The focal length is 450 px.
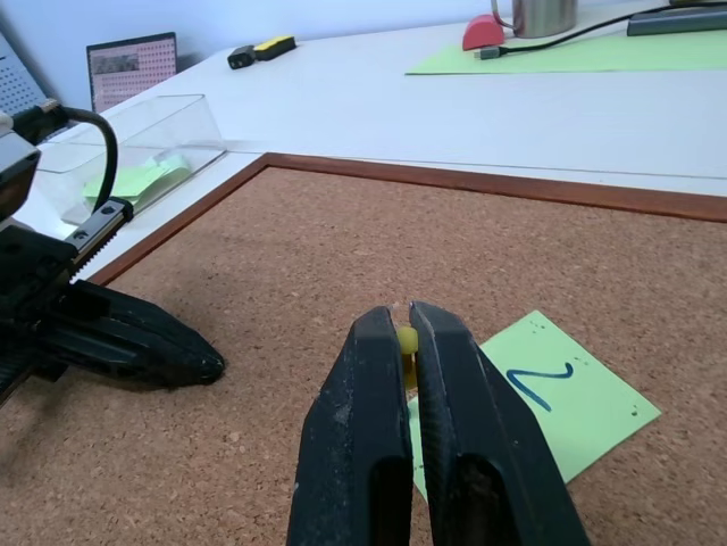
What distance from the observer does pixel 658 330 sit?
0.526 feet

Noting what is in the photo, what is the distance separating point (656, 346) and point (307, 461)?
146mm

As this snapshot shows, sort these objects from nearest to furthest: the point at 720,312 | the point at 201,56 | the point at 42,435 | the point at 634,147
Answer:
the point at 720,312 → the point at 42,435 → the point at 634,147 → the point at 201,56

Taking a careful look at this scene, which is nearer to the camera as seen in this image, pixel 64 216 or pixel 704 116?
pixel 704 116

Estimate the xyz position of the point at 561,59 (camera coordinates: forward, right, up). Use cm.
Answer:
(42.0, 19.5, 20.4)

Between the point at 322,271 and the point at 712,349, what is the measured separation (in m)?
0.17

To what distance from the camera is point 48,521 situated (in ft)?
0.52

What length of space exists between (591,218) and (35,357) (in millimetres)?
259

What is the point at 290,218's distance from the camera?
0.940ft

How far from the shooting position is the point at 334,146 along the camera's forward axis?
387 mm

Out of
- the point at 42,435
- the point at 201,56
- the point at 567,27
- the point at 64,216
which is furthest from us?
the point at 201,56

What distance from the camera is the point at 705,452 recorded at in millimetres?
126

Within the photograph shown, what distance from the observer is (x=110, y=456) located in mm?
175

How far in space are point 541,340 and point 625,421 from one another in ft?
0.13

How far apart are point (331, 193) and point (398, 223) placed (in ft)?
0.22

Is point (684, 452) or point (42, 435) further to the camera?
point (42, 435)

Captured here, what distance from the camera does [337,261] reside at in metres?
0.24

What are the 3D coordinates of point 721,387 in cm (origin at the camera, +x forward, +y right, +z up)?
(13.9, 11.5, -3.5)

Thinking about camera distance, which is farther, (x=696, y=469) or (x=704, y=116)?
(x=704, y=116)

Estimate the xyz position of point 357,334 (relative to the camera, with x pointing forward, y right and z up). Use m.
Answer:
(0.084, 0.000, -0.011)

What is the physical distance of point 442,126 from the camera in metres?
0.37

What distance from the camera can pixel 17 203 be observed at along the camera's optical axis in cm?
17.0

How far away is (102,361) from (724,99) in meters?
0.40
